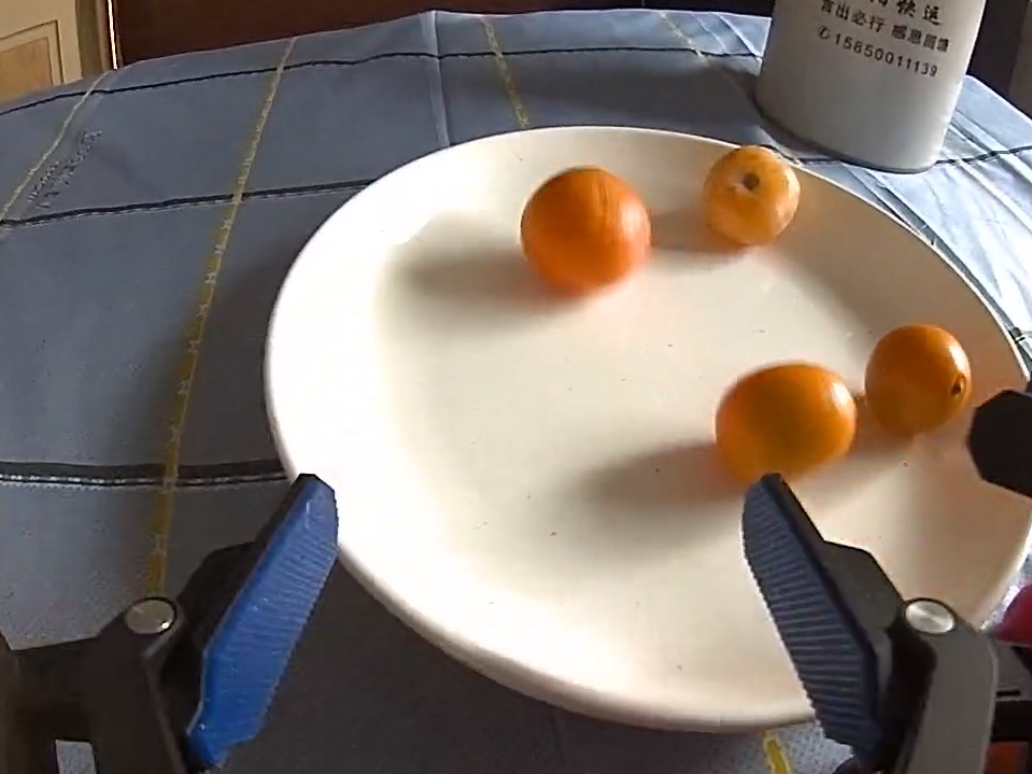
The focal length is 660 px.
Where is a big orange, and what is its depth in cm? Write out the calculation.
Pixel: (587, 222)
Opposite edges: (532, 266), (635, 193)
Span in the image = sqrt((635 - 532)**2 + (266 - 193)**2) = 126 px
Physical span ~ 4.6 cm
Distance from the camera = focal length * physical span / span in the image = 660 * 4.6 / 126 = 24.1 cm
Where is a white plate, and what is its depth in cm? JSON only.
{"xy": [538, 503], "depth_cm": 18.1}
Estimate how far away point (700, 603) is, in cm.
15.7
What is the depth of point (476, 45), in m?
0.459
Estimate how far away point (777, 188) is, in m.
0.260
